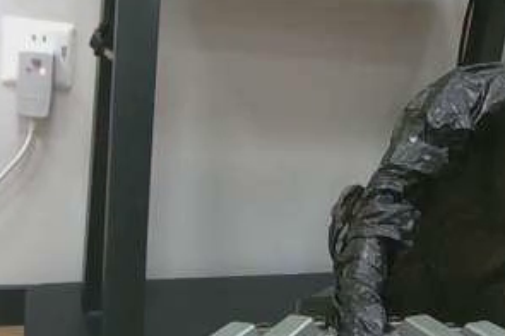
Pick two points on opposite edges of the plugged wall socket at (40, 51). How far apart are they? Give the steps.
Physical size ≈ 9.0 cm
Edges: (1, 48), (74, 55)
Size in the image = sqrt((74 - 1)^2 + (55 - 48)^2) = 73 px
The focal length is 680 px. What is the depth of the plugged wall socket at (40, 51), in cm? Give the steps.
Distance from the camera = focal length * physical size / size in the image = 680 * 9.0 / 73 = 83.8 cm
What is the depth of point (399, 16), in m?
1.051
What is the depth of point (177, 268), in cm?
103.4
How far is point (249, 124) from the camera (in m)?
1.015
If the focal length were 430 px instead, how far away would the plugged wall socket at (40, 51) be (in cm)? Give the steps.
Distance from the camera = focal length * physical size / size in the image = 430 * 9.0 / 73 = 53.0 cm
